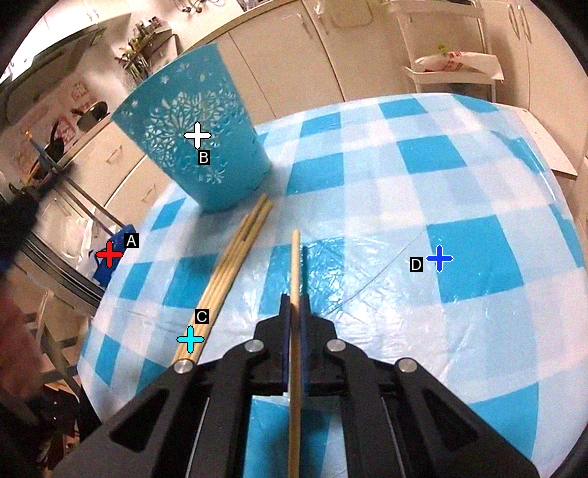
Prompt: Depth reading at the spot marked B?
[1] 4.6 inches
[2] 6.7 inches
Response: [2] 6.7 inches

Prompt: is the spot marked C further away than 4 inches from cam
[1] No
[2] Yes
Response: [2] Yes

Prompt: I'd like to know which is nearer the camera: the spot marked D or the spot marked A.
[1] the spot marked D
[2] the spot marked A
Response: [1] the spot marked D

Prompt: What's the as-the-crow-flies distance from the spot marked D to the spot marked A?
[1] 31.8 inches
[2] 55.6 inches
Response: [1] 31.8 inches

